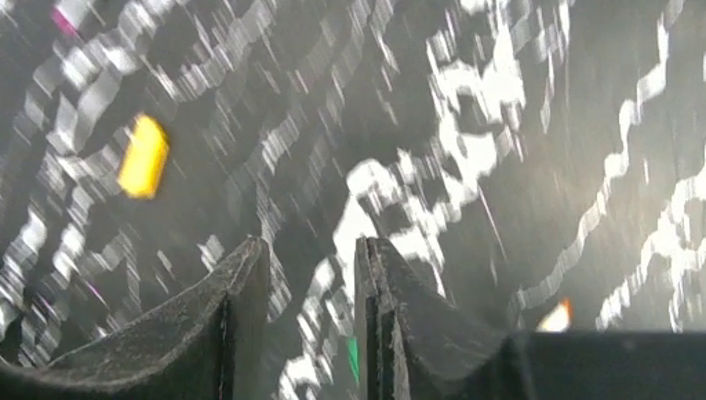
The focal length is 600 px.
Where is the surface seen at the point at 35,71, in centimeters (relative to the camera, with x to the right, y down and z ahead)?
(-21.1, -8.6, 38.8)

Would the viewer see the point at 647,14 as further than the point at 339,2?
No

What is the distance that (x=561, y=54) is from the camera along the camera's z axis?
0.270 meters

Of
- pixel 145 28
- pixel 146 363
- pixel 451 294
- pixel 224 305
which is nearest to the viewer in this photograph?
pixel 146 363

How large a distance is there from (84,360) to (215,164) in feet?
0.866

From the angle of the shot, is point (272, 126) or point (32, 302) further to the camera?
point (32, 302)

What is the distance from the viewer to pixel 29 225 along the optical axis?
374 millimetres

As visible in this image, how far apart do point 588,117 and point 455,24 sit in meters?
0.077

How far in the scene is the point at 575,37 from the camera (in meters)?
0.269

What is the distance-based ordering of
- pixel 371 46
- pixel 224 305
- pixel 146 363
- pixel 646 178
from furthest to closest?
1. pixel 371 46
2. pixel 646 178
3. pixel 224 305
4. pixel 146 363

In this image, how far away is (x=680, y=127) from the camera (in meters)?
0.250

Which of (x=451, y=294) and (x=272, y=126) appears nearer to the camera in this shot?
(x=451, y=294)

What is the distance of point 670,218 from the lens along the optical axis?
248 mm

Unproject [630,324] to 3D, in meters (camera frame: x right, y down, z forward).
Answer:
(0.115, 0.051, 0.250)

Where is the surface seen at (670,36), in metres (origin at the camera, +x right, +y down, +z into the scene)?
(0.136, -0.070, 0.255)

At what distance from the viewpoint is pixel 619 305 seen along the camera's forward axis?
0.826 ft

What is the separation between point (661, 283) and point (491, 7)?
0.145 meters

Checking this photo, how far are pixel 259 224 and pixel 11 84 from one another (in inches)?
8.54

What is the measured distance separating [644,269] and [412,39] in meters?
0.150

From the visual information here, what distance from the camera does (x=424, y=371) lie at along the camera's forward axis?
6.4 cm

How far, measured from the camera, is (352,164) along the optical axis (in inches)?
11.86

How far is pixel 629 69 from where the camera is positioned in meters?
0.260

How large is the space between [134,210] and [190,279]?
0.057 meters
